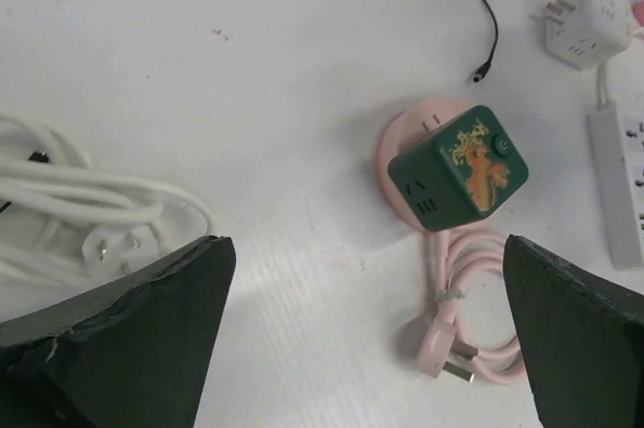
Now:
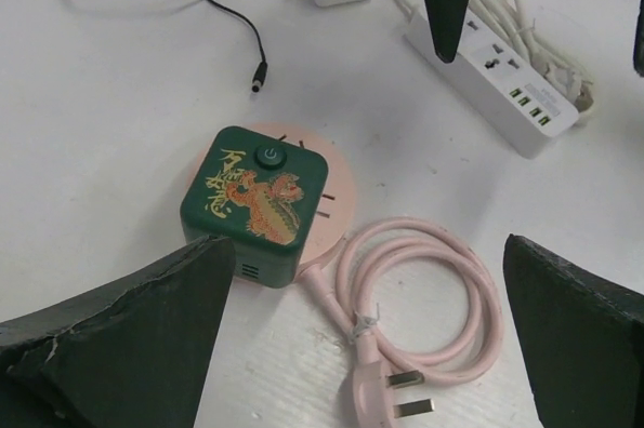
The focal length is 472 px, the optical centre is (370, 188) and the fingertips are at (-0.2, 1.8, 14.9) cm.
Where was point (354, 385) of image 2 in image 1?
[431, 328]
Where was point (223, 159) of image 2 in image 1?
[474, 126]
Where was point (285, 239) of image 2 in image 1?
[482, 206]
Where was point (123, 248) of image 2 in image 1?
[330, 126]
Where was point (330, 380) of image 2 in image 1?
[405, 312]
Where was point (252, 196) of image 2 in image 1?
[478, 163]
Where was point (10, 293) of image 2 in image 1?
[252, 104]
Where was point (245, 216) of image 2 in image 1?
[467, 173]
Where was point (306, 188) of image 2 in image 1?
[510, 183]
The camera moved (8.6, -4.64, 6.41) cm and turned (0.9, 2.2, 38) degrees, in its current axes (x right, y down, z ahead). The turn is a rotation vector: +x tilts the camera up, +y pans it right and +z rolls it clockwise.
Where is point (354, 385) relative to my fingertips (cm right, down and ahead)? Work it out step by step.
Match in image 1: (431, 328)
Lens distortion: small
Without the rotation = (431, 328) rotated by (-0.9, -2.2, -38) degrees = (489, 273)
Shift in x = 489 - 354 = 135 px
Pixels from centre = 489 - 370 = 119 px
Depth = (focal length * move right - pixels from centre * move ahead) / shift = (472 * 8.6 - 119 * 6.41) / 135 = (4059.2 - 762.79) / 135 = 3296.41 / 135 = 24.4 cm
Right of the camera = (x - centre x) * depth / focal length = (354 - 370) * 24.4 / 472 = -0.8 cm
Down from the camera = (y - centre y) * depth / focal length = (385 - 188) * 24.4 / 472 = 10.2 cm
From the fingertips = (right, down, depth) - fingertips = (-0.8, 10.2, 24.4) - (-0.2, 1.8, 14.9) = (-0.6, 8.4, 9.5) cm
Between the fingers? no
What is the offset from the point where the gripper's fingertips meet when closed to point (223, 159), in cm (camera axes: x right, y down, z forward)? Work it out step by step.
Match in image 1: (474, 126)
Lens distortion: small
Without the rotation = (474, 126) rotated by (-0.9, -2.2, -38) degrees = (399, 89)
Shift in x = 399 - 223 = 176 px
Pixels from centre = 399 - 370 = 29 px
Depth = (focal length * move right - pixels from centre * move ahead) / shift = (472 * 8.6 - 29 * 6.41) / 176 = (4059.2 - 185.89) / 176 = 3873.31 / 176 = 22.0 cm
Right of the camera = (x - centre x) * depth / focal length = (223 - 370) * 22.0 / 472 = -6.9 cm
Down from the camera = (y - centre y) * depth / focal length = (159 - 188) * 22.0 / 472 = -1.4 cm
From the fingertips = (right, down, depth) - fingertips = (-6.9, -1.4, 22.0) - (-0.2, 1.8, 14.9) = (-6.7, -3.2, 7.1) cm
Between the fingers? no
